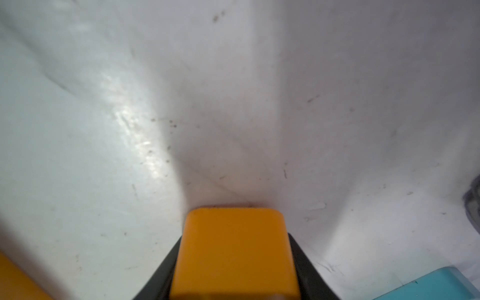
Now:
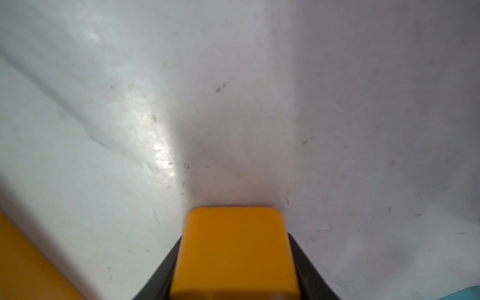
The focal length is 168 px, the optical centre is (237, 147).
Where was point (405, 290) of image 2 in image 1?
[386, 273]
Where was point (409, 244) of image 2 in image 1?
[397, 224]
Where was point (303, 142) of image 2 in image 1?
[308, 102]
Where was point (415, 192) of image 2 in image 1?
[410, 168]
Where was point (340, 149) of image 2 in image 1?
[346, 113]
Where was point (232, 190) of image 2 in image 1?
[226, 158]
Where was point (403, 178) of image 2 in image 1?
[402, 151]
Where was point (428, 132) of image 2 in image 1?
[433, 98]
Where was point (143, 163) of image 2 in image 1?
[119, 117]
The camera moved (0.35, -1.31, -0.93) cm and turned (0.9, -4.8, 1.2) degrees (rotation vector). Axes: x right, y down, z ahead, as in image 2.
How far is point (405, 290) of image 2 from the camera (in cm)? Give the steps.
Same point in image 1: (386, 273)
Lens distortion: small, but non-square pixels can throw off triangulation
Depth by eye ~ 17.7 cm
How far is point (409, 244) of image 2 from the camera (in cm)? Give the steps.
Same point in image 1: (397, 224)
Lens distortion: small, but non-square pixels can throw off triangulation
Depth by eye ~ 12.2 cm
